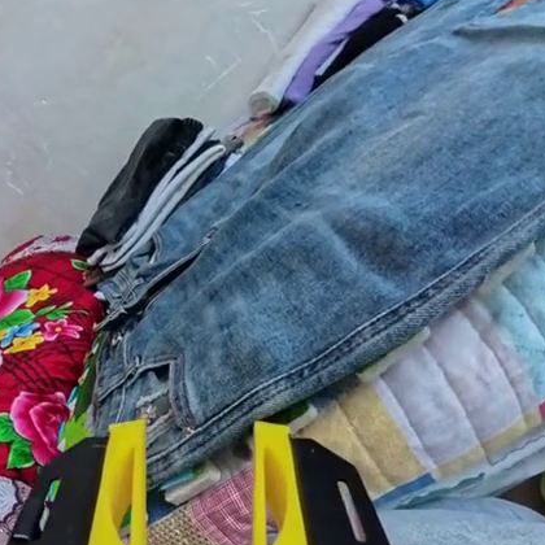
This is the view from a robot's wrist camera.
How far is point <308, 208> to point <33, 181> (mm)?
Answer: 1158 millimetres
Is point <33, 181> more in the foreground than point <308, 208>? Answer yes or no.
Answer: no
Say the depth of point <232, 100>. [mm]
Answer: 1238 millimetres
